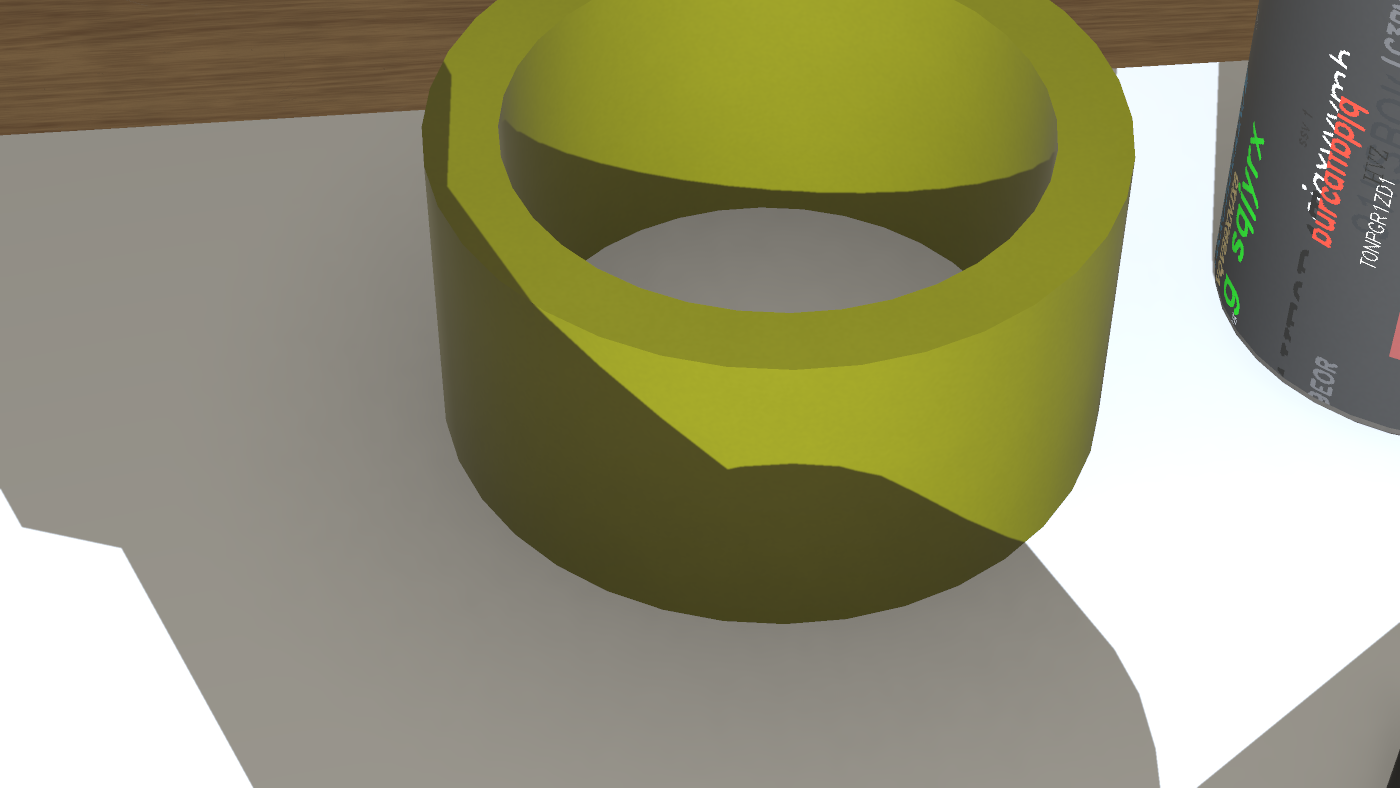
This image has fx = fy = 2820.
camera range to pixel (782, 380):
350 mm
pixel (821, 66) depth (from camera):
423 mm
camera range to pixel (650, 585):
381 mm
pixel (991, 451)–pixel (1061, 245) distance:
29 mm
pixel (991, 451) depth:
371 mm
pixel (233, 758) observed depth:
365 mm
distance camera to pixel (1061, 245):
365 mm
